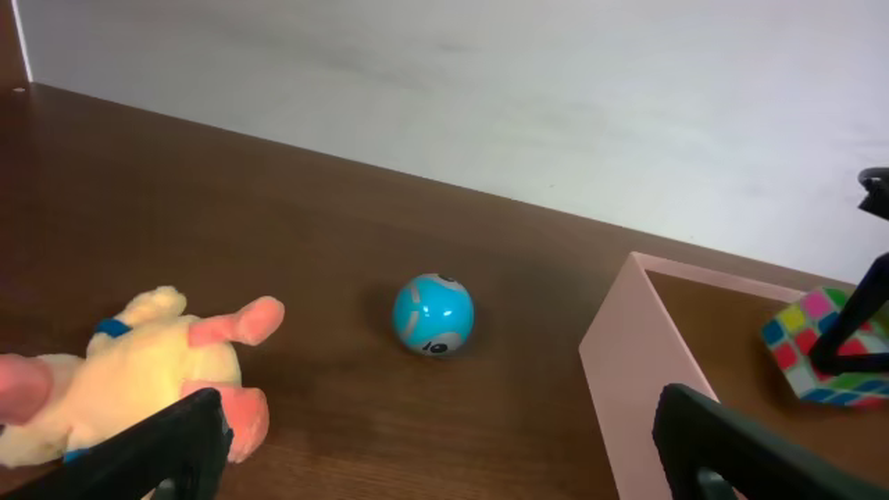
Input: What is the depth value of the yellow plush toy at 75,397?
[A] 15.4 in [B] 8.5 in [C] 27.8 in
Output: B
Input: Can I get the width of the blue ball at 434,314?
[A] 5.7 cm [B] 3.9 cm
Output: A
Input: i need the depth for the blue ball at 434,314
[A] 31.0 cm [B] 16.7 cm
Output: A
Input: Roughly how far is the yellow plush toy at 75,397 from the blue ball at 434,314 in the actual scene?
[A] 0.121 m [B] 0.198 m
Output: B
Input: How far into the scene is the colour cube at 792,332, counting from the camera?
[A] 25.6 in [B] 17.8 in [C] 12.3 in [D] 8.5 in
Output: C
